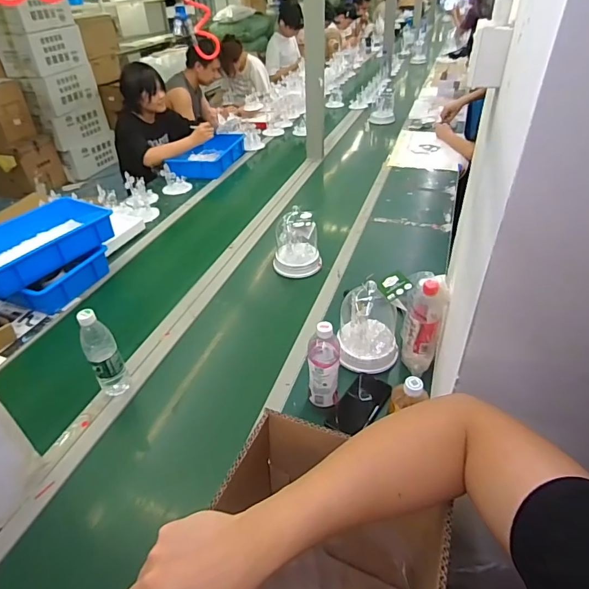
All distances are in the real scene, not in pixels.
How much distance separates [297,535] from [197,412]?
35.29 inches

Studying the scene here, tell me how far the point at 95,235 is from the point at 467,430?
124.3 centimetres

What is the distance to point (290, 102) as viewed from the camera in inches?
105.26

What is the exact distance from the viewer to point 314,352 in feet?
2.881

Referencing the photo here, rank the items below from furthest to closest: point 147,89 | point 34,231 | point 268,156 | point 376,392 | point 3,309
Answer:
point 268,156, point 147,89, point 34,231, point 3,309, point 376,392

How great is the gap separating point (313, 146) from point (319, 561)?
1.792 metres

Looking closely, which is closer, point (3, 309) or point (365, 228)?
point (3, 309)

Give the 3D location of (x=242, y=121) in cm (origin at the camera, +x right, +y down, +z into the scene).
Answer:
(-29.5, -98.6, 233.1)

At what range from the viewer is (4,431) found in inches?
28.57

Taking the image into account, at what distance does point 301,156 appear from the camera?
2568 mm

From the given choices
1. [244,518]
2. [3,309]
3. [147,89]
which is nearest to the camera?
[244,518]

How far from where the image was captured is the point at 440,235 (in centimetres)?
150.3

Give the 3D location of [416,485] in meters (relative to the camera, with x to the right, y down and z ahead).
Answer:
(0.104, 0.163, 0.365)

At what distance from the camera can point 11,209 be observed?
2231 mm

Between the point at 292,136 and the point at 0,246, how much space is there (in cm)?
171.7

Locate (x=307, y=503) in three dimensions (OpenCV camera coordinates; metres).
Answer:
(0.010, 0.176, 0.360)

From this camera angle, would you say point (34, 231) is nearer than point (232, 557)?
No

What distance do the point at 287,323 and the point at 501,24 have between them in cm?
94.4

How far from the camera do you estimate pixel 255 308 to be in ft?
4.356

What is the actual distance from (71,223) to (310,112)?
1.173 meters

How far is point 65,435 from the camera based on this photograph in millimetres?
886

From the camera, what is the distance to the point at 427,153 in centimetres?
219.7

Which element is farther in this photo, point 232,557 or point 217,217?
point 217,217
